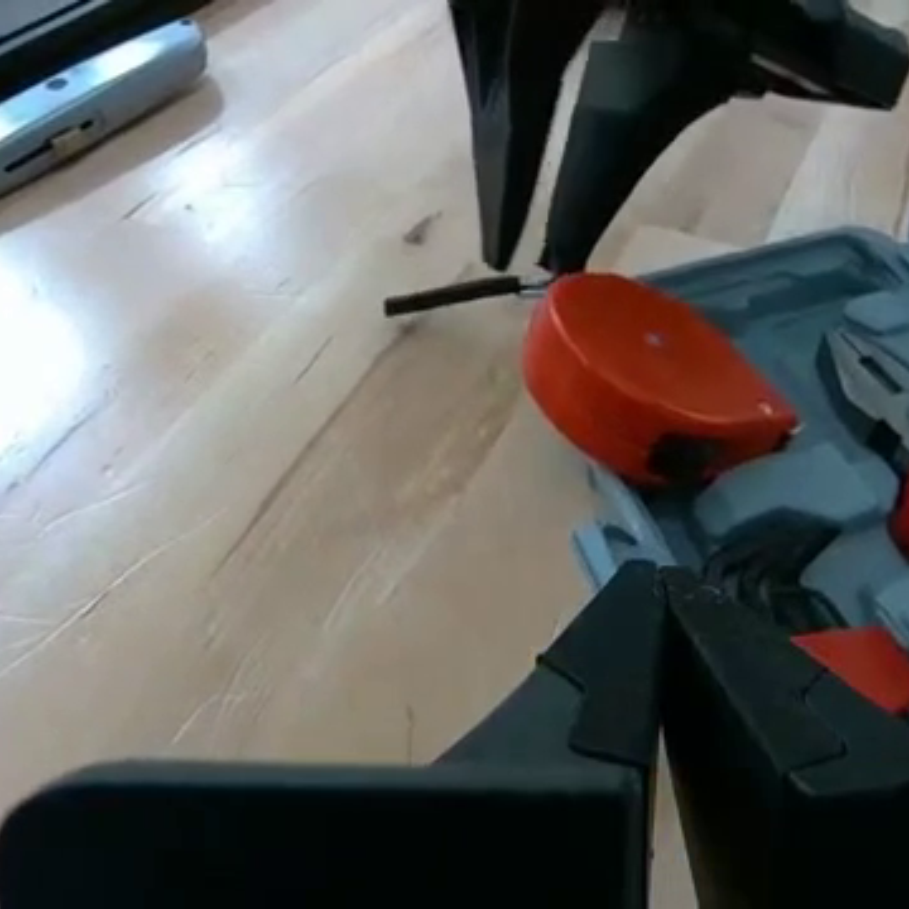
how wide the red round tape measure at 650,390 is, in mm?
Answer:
Somewhere near 61 mm.
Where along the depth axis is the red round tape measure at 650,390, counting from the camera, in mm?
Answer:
It's about 184 mm away.
